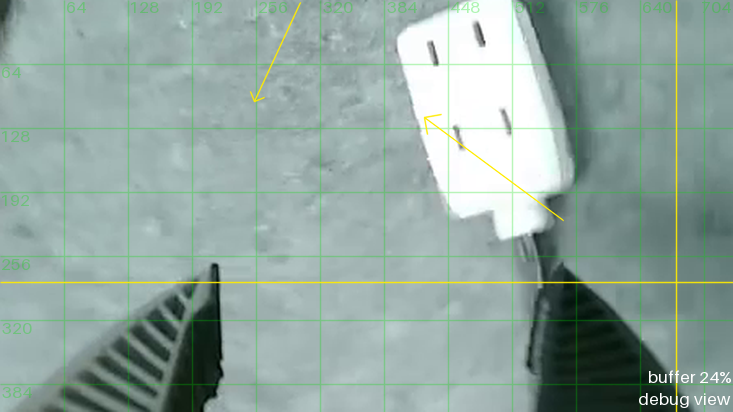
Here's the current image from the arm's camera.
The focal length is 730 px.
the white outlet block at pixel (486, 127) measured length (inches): 2
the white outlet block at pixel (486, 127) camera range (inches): 7
